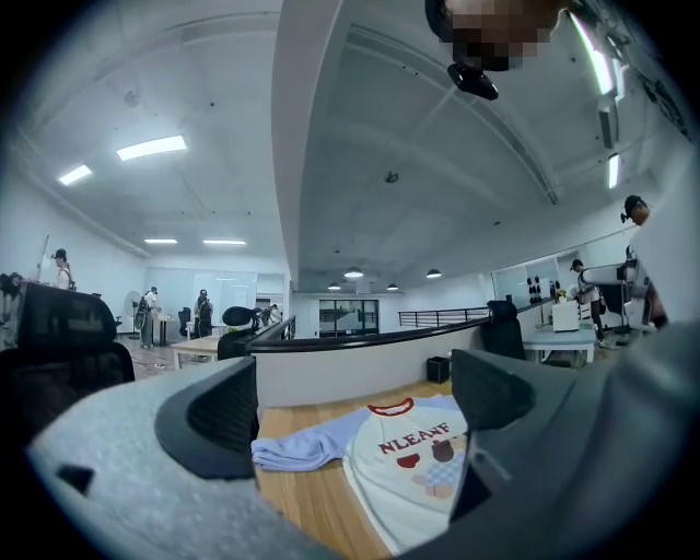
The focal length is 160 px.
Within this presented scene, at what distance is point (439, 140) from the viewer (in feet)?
6.434

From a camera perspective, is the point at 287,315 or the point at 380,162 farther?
the point at 287,315

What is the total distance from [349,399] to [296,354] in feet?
1.010

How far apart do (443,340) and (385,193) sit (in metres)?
3.130

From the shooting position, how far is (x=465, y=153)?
2109 millimetres

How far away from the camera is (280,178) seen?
3.718 ft

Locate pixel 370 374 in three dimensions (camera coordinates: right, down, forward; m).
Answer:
(0.067, 0.453, 0.692)

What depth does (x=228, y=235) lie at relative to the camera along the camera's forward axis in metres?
4.316

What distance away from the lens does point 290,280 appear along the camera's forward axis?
5.094 meters

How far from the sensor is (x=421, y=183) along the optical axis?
114.11 inches

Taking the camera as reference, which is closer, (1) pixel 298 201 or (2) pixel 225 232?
(1) pixel 298 201

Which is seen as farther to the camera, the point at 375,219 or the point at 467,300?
the point at 467,300

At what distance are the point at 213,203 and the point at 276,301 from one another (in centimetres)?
319.6

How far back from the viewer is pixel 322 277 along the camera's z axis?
22.414 feet

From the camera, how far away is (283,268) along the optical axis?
197.23 inches

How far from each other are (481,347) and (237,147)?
400.7 cm

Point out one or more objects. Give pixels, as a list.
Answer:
- shirt [411, 458]

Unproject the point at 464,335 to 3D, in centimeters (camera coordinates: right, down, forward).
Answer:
(72.0, 39.3, 94.7)
